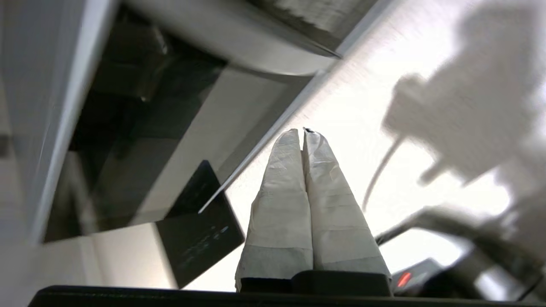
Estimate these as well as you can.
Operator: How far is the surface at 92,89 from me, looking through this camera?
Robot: 20.1 cm
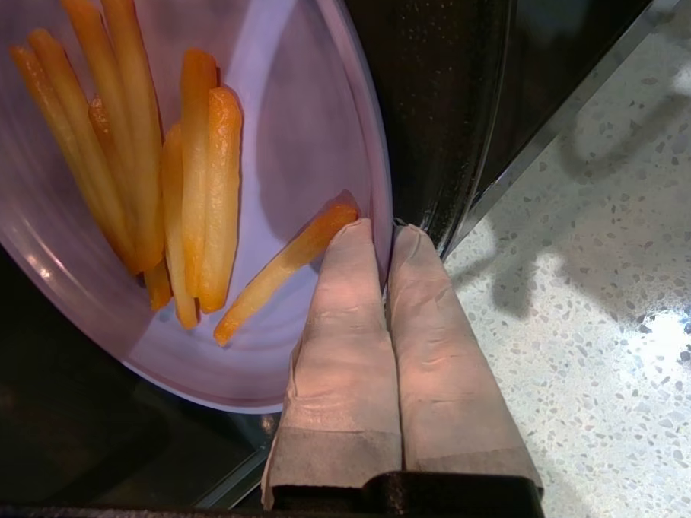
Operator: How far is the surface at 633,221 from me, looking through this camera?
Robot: 15.6 cm
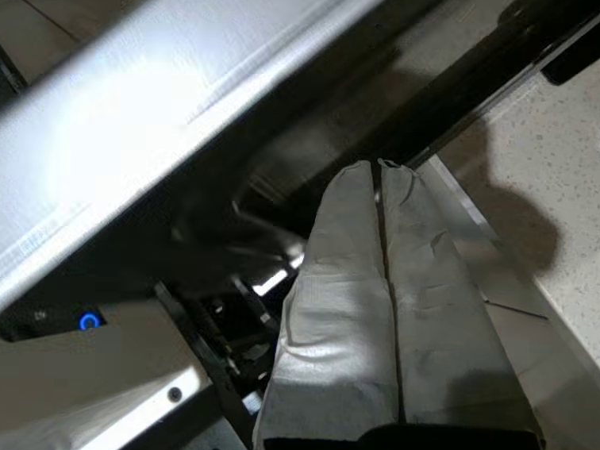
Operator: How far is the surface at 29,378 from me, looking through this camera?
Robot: 23.6 cm
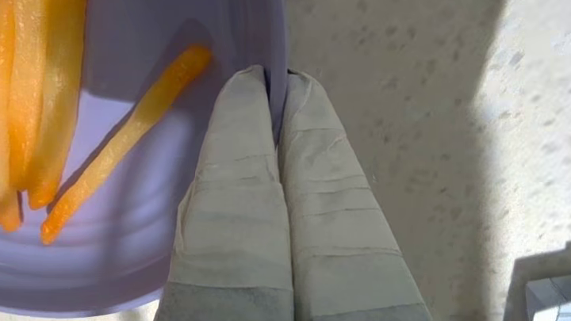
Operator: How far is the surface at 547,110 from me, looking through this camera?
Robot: 15.4 cm
